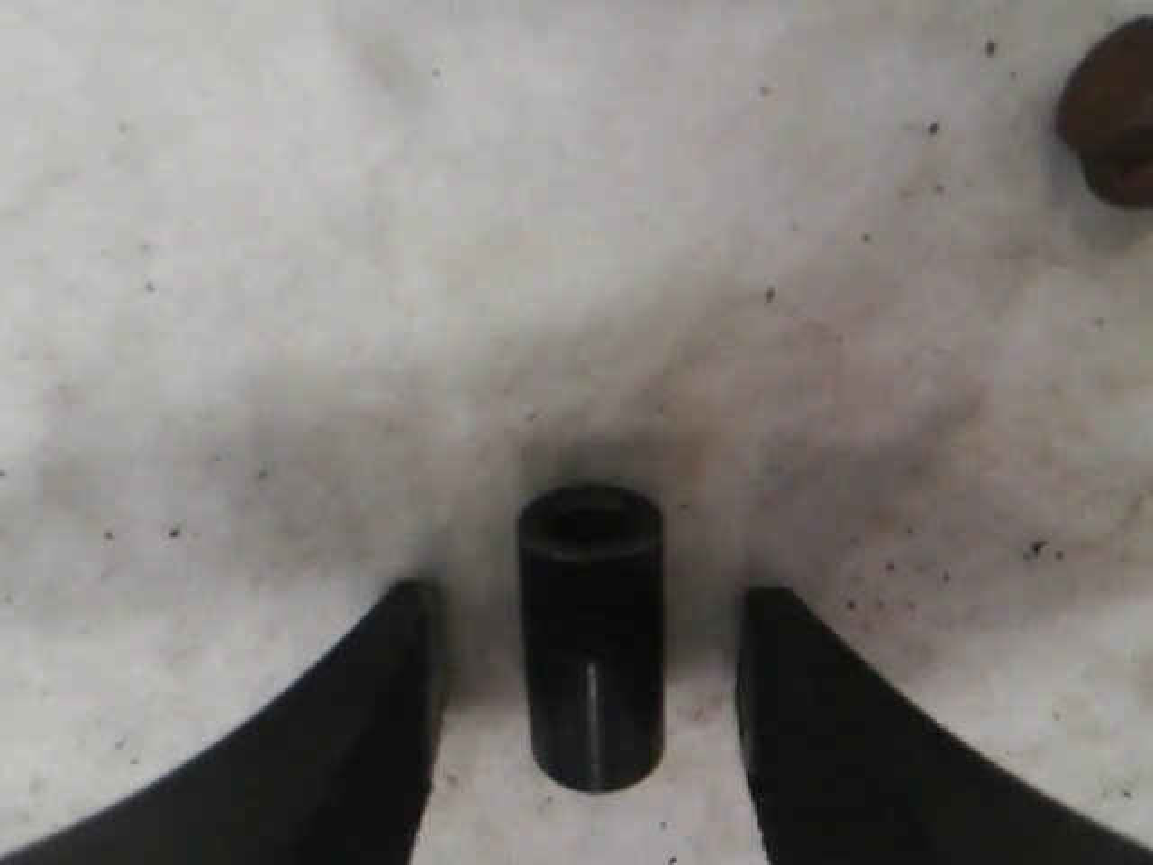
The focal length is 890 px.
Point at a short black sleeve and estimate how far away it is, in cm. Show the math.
Location: (593, 631)
Opposite edges: (590, 485), (590, 792)
Apparent span = 792 − 485 = 307 px
Physical span ≈ 3.9 cm
Distance from the camera = focal length × physical span ÷ apparent span = 890 × 3.9 ÷ 307 = 11.3 cm
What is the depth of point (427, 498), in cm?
11.4
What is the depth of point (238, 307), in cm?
10.3
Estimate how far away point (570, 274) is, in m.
0.104
